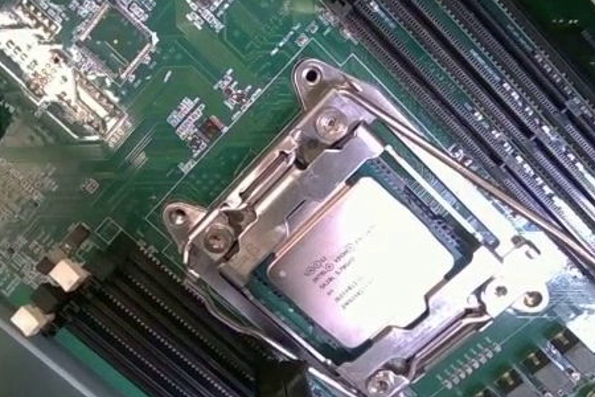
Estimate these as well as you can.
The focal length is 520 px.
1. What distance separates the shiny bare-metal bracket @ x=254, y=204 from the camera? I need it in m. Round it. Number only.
0.15
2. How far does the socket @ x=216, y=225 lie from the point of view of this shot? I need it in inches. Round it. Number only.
6
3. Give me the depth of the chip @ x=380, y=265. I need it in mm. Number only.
150
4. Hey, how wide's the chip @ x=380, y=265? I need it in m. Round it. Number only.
0.04
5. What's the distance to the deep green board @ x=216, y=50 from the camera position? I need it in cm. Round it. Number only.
14
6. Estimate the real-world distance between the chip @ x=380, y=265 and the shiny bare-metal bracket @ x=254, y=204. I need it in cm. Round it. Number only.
4
